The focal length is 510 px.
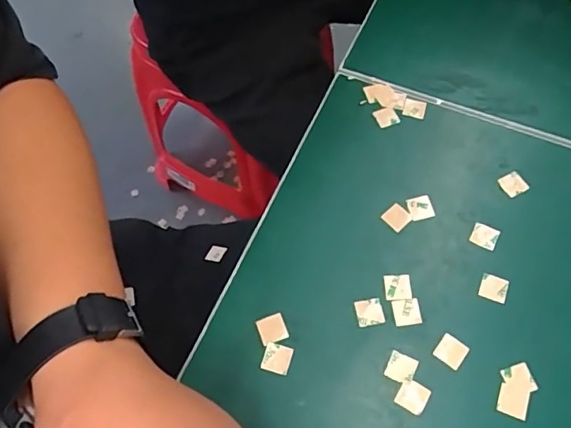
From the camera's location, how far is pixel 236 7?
0.596m

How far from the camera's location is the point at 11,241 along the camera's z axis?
0.907ft

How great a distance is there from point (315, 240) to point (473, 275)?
0.323 ft

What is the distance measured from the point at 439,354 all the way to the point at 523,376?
46mm

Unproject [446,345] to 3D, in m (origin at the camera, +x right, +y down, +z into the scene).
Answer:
(0.091, 0.075, 0.286)

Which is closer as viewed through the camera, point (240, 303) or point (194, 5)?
point (240, 303)

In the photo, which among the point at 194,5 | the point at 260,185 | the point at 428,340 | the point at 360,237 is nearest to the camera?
the point at 428,340

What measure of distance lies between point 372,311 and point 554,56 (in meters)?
0.265

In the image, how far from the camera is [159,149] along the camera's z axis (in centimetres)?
104.1

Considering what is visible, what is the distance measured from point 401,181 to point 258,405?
166 millimetres

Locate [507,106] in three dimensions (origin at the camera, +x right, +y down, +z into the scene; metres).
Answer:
(0.160, -0.078, 0.361)

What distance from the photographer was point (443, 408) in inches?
10.68

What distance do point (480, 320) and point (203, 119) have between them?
3.325 ft

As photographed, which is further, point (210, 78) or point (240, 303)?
point (210, 78)

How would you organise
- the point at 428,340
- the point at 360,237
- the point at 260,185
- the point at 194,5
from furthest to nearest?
the point at 260,185 > the point at 194,5 > the point at 360,237 > the point at 428,340

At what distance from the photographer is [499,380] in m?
0.277

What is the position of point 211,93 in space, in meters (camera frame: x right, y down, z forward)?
(-0.093, -0.152, 0.647)

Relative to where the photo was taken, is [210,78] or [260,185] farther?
[260,185]

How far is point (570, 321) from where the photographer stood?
291mm

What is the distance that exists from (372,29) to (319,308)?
33.8 centimetres

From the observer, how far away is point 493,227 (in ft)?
1.040

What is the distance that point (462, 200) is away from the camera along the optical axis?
1.070 feet

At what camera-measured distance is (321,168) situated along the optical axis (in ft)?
1.138
